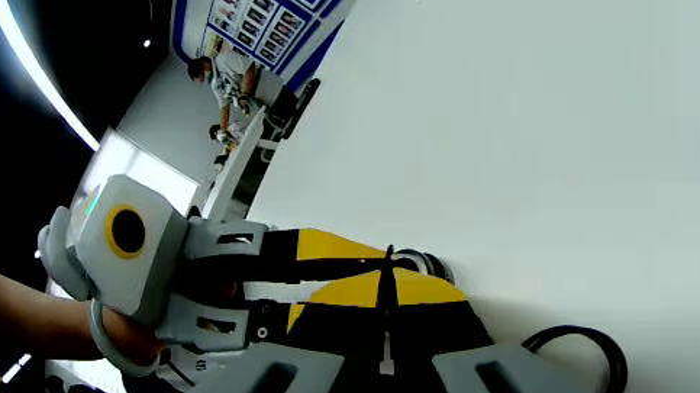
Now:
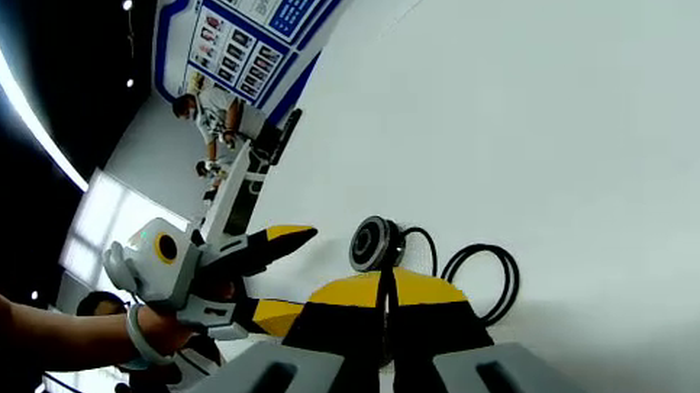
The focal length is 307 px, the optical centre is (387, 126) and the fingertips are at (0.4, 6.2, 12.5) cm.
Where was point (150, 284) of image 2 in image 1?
[102, 290]
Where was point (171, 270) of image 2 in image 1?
[136, 267]
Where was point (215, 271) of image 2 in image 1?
[206, 267]
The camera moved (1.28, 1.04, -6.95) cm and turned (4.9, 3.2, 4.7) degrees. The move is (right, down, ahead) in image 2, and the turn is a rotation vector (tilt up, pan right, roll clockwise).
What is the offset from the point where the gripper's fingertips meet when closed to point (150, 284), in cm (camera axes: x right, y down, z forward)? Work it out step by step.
Same point in image 1: (102, 290)
Lens distortion: too large to triangulate
Depth by eye ≈ 16.9 cm
Right of the camera ≈ -19.4 cm
Down from the camera ≈ 13.0 cm
Offset = (right, down, depth) − fingertips = (-19.4, 13.0, 16.9) − (0.4, 6.2, 12.5) = (-19.8, 6.8, 4.4) cm
Between the fingers? no
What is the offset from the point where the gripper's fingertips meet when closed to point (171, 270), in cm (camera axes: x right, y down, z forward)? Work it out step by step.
Same point in image 1: (136, 267)
Lens distortion: too large to triangulate
Depth by eye ≈ 18.8 cm
Right of the camera ≈ -18.0 cm
Down from the camera ≈ 12.0 cm
Offset = (right, down, depth) − fingertips = (-18.0, 12.0, 18.8) − (0.4, 6.2, 12.5) = (-18.4, 5.8, 6.3) cm
Between the fingers? no
